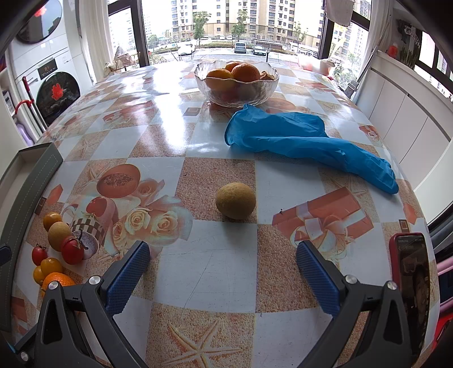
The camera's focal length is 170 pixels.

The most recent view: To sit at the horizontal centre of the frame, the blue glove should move left.
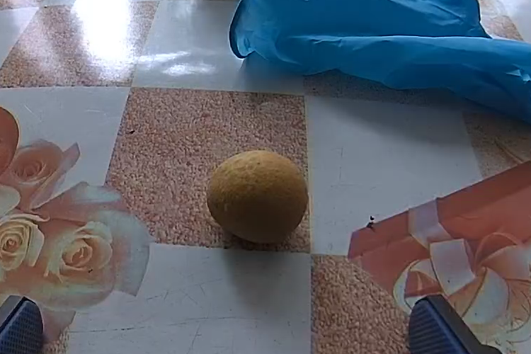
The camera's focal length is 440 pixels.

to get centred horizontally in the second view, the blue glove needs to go left.
